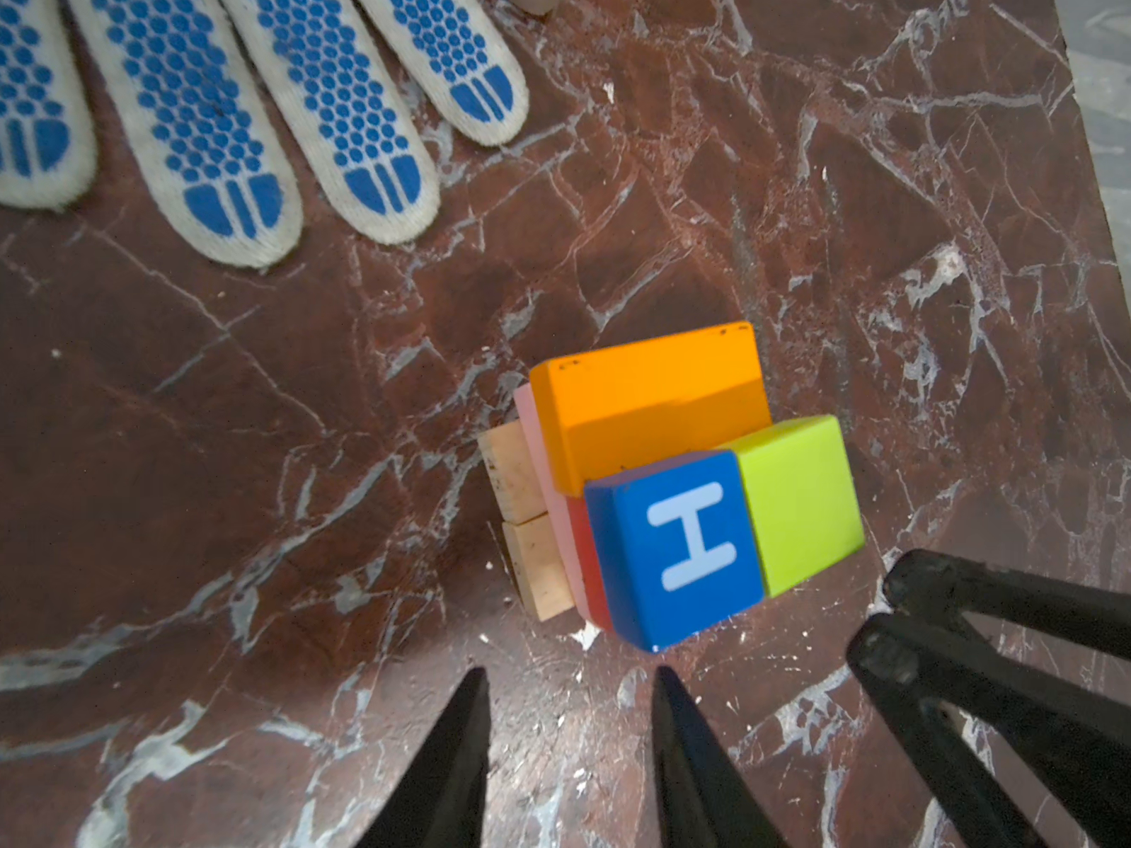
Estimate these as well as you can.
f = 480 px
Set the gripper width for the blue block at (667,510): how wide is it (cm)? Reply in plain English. The width of the blue block at (667,510) is 3.2 cm.
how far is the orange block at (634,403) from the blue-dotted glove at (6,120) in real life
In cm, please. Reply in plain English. Measured point to point, the blue-dotted glove at (6,120) and the orange block at (634,403) are 14.3 cm apart.
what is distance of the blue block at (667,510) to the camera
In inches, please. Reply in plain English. Along the camera's viewing axis, the blue block at (667,510) is 3.6 in out.
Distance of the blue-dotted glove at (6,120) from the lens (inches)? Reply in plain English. From the lens, the blue-dotted glove at (6,120) is about 3.9 in away.
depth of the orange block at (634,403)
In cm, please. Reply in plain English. From where the picture was taken, the orange block at (634,403) is about 10.7 cm away.
